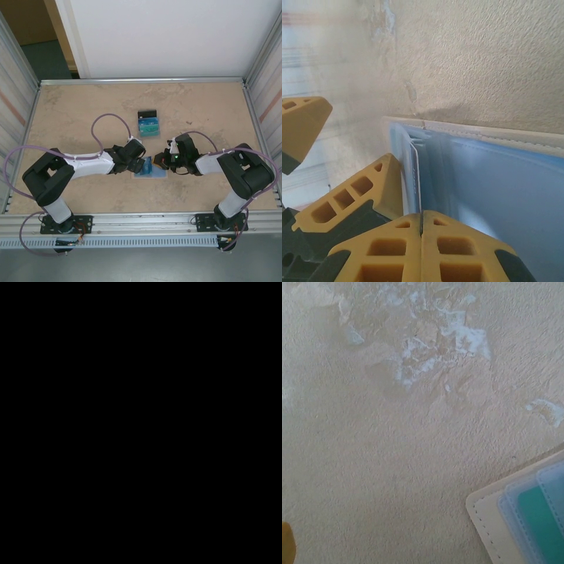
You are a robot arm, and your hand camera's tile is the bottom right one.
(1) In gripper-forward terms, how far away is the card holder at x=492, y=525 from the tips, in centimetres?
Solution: 1 cm.
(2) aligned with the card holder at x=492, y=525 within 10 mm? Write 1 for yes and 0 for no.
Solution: 0
